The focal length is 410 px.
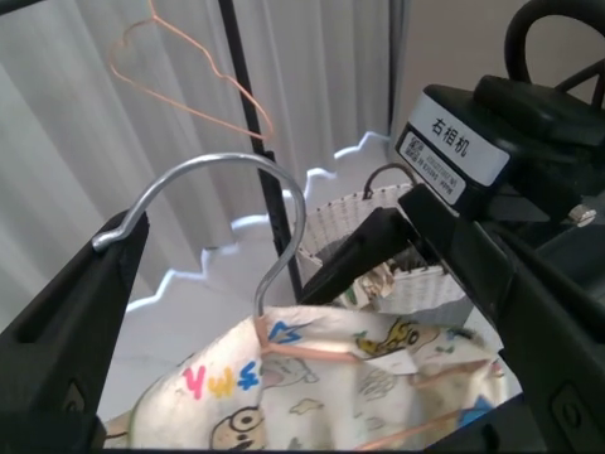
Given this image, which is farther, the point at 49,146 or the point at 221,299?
the point at 221,299

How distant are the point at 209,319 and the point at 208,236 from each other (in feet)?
1.095

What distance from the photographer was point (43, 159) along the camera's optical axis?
1.019 metres

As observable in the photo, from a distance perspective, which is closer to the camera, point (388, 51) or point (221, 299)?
point (221, 299)

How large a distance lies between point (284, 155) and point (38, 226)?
3.039 ft

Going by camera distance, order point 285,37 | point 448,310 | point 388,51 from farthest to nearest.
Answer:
point 388,51 > point 285,37 > point 448,310

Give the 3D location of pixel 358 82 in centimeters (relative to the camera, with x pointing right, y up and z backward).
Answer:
(23.8, 61.8, -178.4)

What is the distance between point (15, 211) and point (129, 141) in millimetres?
357

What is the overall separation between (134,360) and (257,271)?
0.528 metres

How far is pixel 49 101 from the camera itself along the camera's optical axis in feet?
3.172

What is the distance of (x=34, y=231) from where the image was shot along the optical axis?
108.7 cm

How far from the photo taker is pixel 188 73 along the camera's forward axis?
120.1cm

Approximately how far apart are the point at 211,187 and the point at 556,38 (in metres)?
1.179

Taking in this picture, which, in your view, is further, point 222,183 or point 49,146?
point 222,183

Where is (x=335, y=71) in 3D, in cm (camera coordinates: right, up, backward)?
(13.0, 61.8, -164.4)

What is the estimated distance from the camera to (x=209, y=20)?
1176 mm

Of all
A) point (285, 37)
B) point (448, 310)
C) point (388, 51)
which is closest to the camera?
point (448, 310)

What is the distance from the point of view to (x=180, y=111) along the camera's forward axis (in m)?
1.237

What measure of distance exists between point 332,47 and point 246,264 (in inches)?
35.19

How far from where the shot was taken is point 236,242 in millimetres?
1654

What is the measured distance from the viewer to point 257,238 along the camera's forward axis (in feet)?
5.476

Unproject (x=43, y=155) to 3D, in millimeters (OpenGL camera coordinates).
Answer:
(-677, 186, -1014)

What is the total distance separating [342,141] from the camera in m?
1.909
